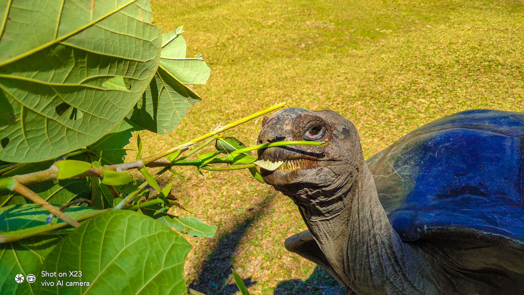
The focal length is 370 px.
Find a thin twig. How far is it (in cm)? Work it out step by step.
Location: (212, 134)
Opposite edges: (144, 162), (284, 102)
Size in pixels = sqrt((284 - 144)^2 + (162 - 102)^2) = 152 px
Physical size: about 20.0 cm
Distance = focal length * physical size / size in pixels = 370 * 20.0 / 152 = 48.7 cm
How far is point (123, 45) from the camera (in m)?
0.359
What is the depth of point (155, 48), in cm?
37.3
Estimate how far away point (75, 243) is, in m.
0.344
